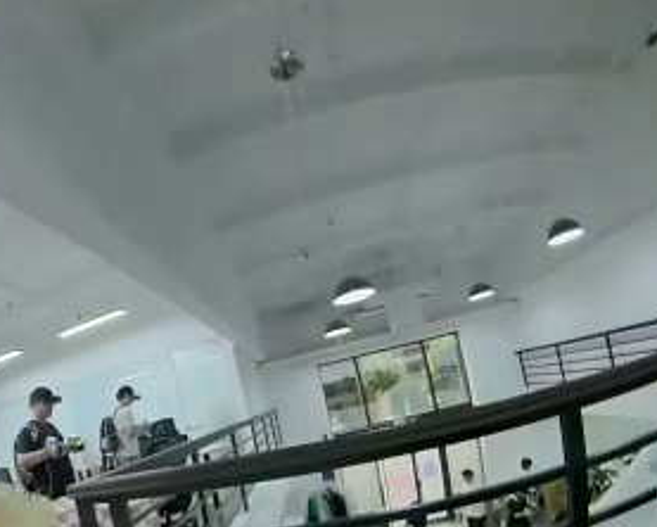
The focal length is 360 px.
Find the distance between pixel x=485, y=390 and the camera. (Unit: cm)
619.1
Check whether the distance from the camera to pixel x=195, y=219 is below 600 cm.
yes
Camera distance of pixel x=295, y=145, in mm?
3816
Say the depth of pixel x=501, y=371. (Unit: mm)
6385
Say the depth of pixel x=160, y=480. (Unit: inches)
31.3
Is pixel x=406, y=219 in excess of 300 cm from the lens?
yes
